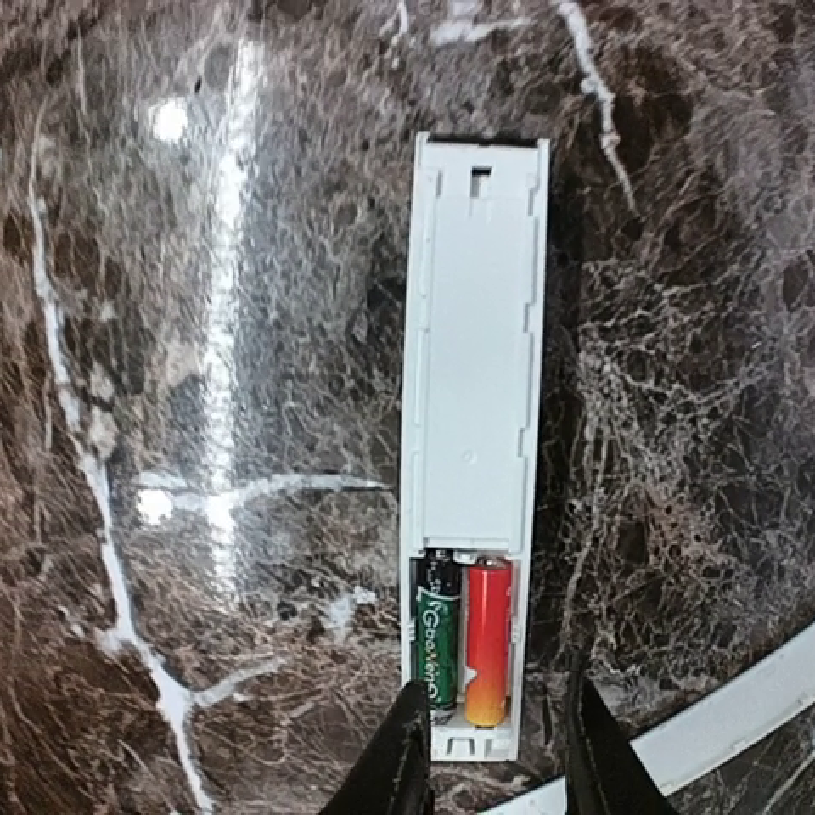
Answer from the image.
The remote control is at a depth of 12.0 cm.
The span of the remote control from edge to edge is 2.9 cm.
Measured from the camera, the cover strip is 15.4 cm away.
